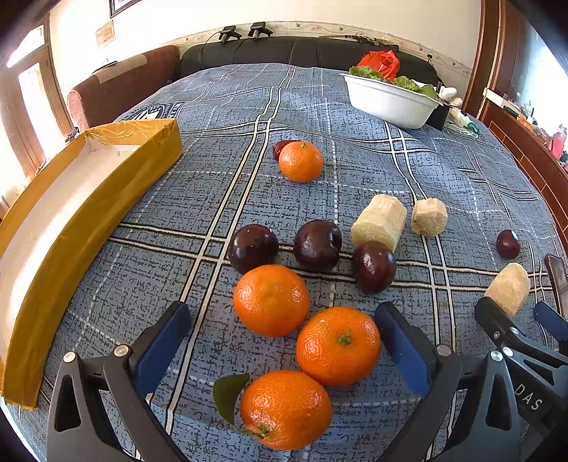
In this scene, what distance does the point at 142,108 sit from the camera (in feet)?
1.02

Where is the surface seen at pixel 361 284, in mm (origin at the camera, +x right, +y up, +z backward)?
(42, -24, -109)

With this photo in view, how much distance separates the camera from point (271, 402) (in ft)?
0.20

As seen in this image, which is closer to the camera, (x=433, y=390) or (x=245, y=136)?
(x=433, y=390)

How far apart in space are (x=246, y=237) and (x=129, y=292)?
8.9 centimetres

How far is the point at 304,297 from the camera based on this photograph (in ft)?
0.31

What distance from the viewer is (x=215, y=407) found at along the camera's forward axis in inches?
3.14

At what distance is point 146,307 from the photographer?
110 mm

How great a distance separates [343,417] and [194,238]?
5.53 inches

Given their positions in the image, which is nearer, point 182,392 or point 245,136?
point 182,392

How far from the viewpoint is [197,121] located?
251 millimetres

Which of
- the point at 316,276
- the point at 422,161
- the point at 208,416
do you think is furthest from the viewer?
the point at 422,161

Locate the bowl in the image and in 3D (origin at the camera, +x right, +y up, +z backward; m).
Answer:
(388, 101), at (0.124, 0.161, -0.197)

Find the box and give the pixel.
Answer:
(71, 227)

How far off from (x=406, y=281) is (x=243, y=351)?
10.4cm

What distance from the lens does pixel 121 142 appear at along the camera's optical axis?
223mm

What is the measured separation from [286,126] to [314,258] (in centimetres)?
16.4

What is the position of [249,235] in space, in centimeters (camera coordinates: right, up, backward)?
(-1.7, 0.2, -11.3)

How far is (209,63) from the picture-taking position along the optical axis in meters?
1.04
